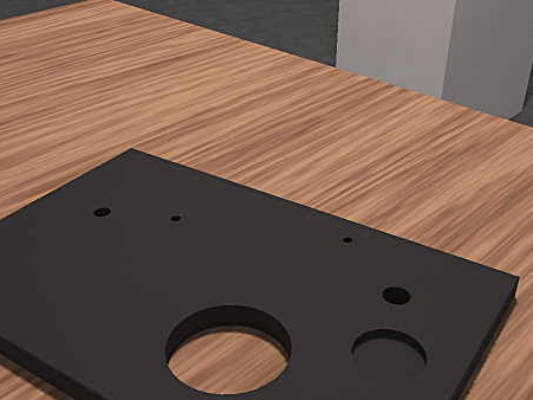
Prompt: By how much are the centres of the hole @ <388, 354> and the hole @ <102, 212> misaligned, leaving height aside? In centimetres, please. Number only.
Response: 15

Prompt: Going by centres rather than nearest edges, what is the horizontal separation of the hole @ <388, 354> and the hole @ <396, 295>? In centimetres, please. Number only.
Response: 3

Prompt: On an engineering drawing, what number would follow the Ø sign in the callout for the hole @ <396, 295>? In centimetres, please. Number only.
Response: 1

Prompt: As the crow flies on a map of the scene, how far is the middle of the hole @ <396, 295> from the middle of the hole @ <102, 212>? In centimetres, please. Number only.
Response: 14

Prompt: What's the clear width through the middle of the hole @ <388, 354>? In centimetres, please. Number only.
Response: 3

